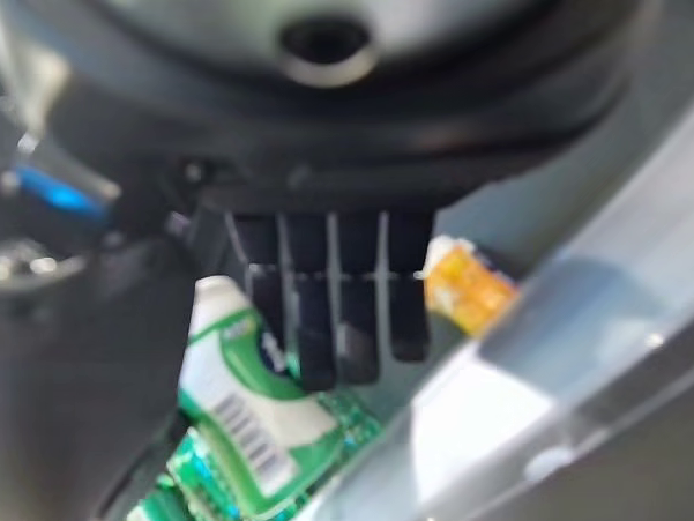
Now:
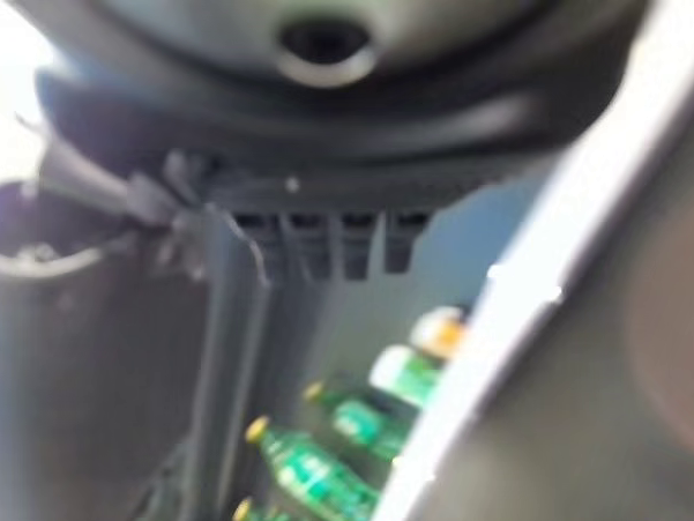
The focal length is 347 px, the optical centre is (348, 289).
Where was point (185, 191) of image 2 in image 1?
on the gripper
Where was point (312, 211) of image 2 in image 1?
on the gripper
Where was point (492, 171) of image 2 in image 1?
on the gripper
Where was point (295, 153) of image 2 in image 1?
on the gripper
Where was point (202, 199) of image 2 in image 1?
on the gripper
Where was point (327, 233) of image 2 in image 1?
on the gripper
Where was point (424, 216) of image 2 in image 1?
on the gripper
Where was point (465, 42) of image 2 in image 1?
on the gripper
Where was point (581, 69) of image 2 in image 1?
on the gripper
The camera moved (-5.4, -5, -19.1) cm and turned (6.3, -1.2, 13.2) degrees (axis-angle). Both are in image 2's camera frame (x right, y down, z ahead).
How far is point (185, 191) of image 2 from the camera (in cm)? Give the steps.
Same point in image 1: it moves with the camera, so can't triangulate
Estimated depth ≈ 6.5 cm
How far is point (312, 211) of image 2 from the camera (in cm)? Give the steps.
Same point in image 1: it moves with the camera, so can't triangulate
Estimated depth ≈ 7.1 cm
